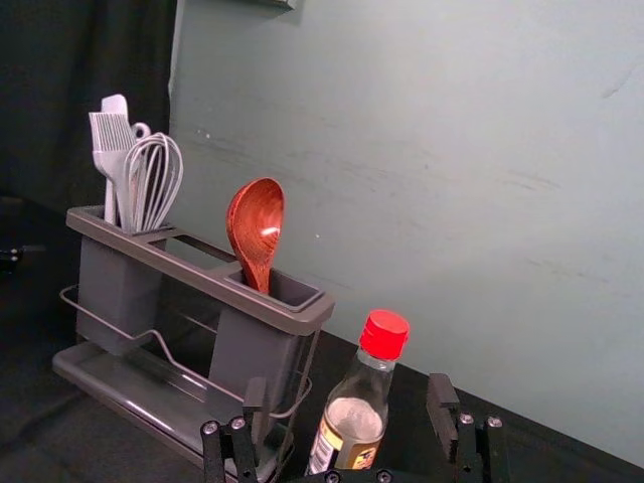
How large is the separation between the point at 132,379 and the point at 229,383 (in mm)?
136

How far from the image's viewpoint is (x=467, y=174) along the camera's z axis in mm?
749

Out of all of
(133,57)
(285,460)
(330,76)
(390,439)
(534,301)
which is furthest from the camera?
(133,57)

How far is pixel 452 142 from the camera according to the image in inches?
29.42

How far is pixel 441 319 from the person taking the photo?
82.3 centimetres

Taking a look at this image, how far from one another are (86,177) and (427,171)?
75.6 cm

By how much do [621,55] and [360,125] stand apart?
1.444 feet

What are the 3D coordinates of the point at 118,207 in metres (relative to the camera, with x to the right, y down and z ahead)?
(-0.177, -0.030, 0.345)

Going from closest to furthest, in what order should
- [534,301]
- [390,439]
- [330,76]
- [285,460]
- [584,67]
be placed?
[285,460], [390,439], [584,67], [534,301], [330,76]

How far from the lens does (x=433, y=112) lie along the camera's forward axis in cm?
74.8

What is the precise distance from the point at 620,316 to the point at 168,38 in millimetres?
1078

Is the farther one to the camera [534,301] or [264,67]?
[264,67]

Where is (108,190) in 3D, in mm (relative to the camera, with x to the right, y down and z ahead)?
(-189, -46, 349)

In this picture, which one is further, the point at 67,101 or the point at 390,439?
the point at 67,101

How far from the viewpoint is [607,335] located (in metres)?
0.717

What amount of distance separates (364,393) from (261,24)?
0.810 metres

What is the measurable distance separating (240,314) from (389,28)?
675 millimetres

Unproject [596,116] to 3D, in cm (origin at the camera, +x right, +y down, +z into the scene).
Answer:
(46.1, -21.2, 65.8)

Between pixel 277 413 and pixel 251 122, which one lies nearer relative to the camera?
pixel 277 413

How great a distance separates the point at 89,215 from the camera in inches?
13.00

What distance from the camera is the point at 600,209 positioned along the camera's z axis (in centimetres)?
68.2

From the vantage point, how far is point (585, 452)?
45.2 cm

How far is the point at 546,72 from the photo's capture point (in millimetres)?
670
